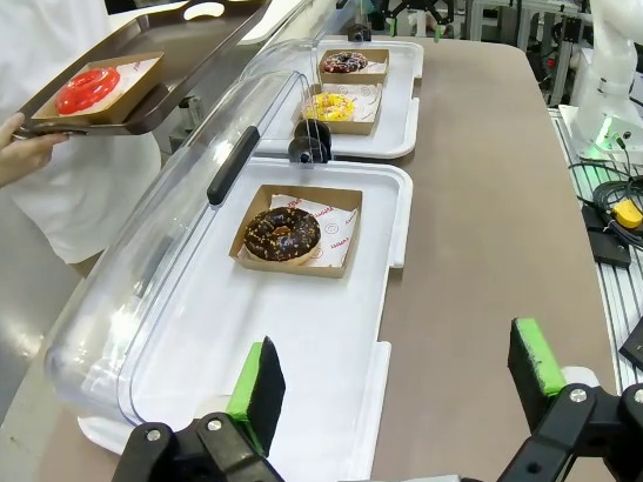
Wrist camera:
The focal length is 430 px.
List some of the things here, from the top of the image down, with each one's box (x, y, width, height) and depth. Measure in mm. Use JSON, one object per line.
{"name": "white plastic tray", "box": [257, 40, 166, 119], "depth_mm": 687}
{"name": "cardboard box", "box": [319, 48, 70, 37], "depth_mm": 891}
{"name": "chocolate donut", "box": [323, 52, 45, 21], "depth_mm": 838}
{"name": "clear plastic lid", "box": [45, 72, 263, 352], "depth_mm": 250}
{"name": "cardboard box", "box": [295, 85, 87, 50], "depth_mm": 688}
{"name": "yellow donut", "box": [304, 93, 50, 29], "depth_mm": 713}
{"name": "cardboard box", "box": [229, 185, 133, 94], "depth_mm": 559}
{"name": "chocolate donut", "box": [245, 207, 76, 58], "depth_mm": 508}
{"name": "black rectangular plate", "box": [588, 232, 43, 36], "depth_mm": 670}

